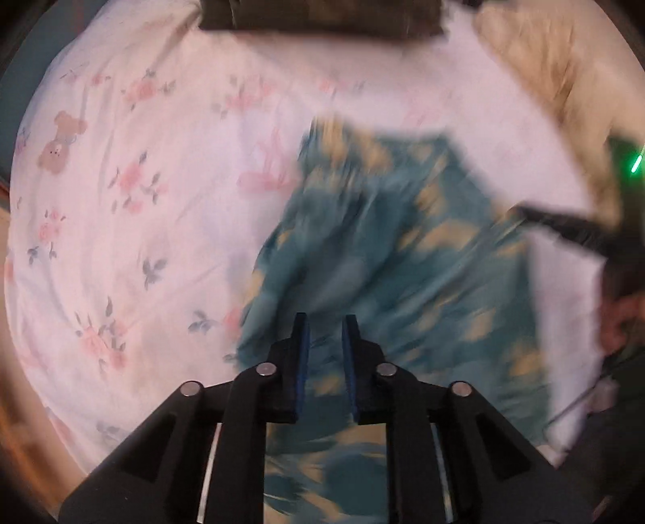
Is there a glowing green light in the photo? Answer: Yes, a green light glows on a dark device at the right.
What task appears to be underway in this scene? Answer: Someone seems to be handling or folding a piece of clothing with grippers.
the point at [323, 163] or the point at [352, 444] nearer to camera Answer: the point at [352, 444]
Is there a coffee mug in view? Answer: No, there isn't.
